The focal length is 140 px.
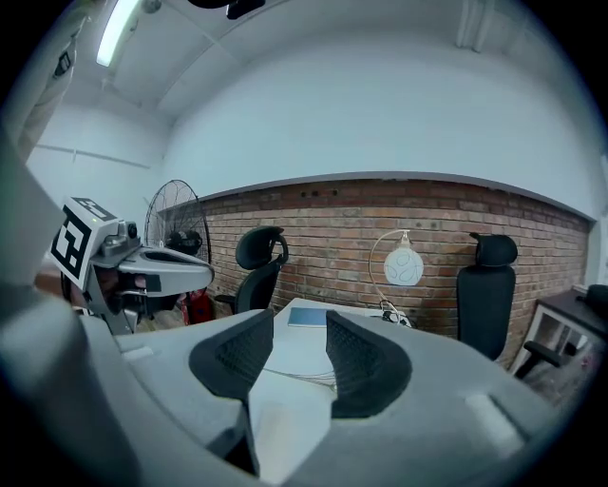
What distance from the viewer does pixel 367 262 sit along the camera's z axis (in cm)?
73.3

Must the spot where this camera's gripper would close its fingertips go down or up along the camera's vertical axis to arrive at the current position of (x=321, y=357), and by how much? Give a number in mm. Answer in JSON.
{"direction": "down", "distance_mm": 309}

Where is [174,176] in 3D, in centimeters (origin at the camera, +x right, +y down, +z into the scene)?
(-158.2, -80.8, 133.4)

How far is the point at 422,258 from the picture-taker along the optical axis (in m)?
0.62

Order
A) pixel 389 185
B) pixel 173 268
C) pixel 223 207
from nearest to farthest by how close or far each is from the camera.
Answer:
pixel 173 268 < pixel 389 185 < pixel 223 207

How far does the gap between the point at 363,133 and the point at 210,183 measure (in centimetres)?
113.9

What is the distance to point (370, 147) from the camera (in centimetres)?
58.1

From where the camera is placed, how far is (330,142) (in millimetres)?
653

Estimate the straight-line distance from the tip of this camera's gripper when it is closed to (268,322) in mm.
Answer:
23

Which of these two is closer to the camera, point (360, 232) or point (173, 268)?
point (173, 268)

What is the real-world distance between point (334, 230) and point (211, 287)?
1.28 metres

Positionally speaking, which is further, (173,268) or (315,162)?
(315,162)

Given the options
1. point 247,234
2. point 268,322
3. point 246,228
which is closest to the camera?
point 268,322

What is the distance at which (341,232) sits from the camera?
783mm

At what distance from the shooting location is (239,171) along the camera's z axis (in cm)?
88.3

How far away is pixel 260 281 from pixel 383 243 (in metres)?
0.62

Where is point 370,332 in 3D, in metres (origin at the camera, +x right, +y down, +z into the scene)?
(0.034, 0.046, 0.062)

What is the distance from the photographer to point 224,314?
46.68 inches

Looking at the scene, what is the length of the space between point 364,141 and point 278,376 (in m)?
0.97

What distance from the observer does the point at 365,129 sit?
583 millimetres

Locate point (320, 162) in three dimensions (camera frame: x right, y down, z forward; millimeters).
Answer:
(90, -406, 677)

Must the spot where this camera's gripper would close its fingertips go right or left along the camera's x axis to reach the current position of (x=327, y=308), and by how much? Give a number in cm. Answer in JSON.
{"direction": "right", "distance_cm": 13.1}

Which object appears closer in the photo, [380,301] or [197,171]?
[380,301]

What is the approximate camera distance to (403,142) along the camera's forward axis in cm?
52.1

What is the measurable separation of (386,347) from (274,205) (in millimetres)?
971

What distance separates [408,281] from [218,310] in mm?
1533

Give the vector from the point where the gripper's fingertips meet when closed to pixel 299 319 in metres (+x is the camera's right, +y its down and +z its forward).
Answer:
(-0.007, 0.291, 0.493)
